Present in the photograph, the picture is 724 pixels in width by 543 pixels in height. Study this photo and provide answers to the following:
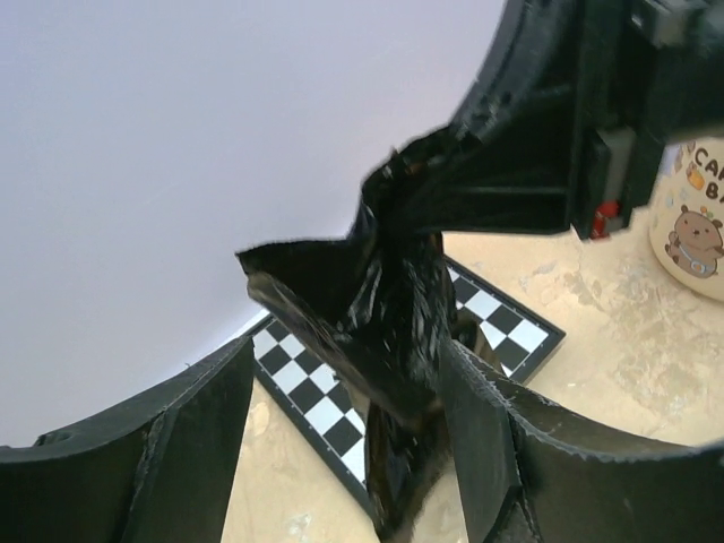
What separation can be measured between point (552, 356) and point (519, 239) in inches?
8.01

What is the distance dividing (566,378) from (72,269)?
22.66 inches

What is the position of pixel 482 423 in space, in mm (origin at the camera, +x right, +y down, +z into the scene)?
(25, 32, 96)

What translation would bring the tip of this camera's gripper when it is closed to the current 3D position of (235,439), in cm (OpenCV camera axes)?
(-3.0, 2.3, -2.2)

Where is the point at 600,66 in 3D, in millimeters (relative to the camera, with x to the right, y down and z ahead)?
(72, -65, 136)

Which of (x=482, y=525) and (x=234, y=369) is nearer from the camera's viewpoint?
(x=482, y=525)

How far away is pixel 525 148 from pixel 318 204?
53.5 cm

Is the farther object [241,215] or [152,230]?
[241,215]

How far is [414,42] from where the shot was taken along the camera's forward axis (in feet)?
2.167

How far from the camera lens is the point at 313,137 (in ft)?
2.010

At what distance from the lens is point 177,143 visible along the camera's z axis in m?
0.483

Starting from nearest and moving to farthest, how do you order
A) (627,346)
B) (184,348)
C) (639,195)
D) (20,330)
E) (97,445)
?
1. (97,445)
2. (639,195)
3. (20,330)
4. (627,346)
5. (184,348)

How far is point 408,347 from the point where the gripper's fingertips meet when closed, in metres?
0.042

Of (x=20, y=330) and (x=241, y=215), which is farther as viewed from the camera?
(x=241, y=215)

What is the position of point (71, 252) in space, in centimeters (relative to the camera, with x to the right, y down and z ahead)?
(-31.3, -2.4, 45.9)

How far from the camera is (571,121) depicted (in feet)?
0.499

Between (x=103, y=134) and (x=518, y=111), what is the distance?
42.4 cm

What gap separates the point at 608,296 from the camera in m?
0.592

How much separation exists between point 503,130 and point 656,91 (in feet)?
0.156

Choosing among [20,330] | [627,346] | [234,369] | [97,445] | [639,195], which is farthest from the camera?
[627,346]

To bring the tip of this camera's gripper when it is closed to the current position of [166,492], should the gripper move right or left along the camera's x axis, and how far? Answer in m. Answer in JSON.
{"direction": "left", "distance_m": 0.030}

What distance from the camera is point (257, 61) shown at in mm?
502

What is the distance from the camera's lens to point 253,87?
20.28 inches

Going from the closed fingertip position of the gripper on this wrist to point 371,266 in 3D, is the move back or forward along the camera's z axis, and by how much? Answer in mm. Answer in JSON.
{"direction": "forward", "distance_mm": 33}

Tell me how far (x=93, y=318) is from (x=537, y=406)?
552mm

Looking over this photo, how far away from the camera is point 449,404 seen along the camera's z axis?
13.1 centimetres

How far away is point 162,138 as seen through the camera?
46.9 cm
